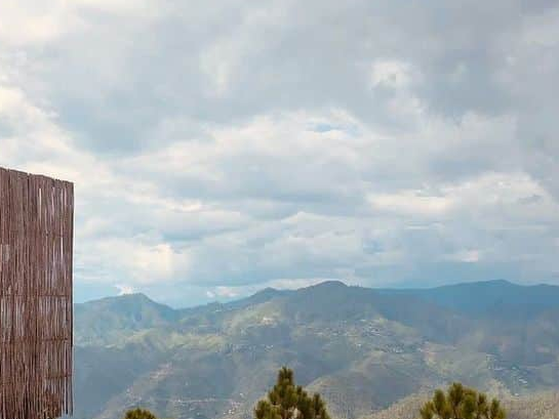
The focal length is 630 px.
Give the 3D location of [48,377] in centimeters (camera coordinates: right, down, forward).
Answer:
(-498, 364, 1321)

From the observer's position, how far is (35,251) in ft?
43.2

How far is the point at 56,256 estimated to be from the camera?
13619 mm

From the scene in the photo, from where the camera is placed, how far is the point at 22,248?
508 inches

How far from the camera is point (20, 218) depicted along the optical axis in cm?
1293

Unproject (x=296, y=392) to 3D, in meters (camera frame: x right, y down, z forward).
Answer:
(0.33, 3.59, 12.17)

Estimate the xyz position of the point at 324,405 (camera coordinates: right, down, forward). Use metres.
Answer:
(0.89, 3.94, 12.54)

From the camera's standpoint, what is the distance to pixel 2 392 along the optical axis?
1225 centimetres

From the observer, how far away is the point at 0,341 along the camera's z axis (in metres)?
12.3

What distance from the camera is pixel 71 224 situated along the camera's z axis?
14.1 meters

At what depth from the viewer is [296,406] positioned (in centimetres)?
1208

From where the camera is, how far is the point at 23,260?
12871 mm
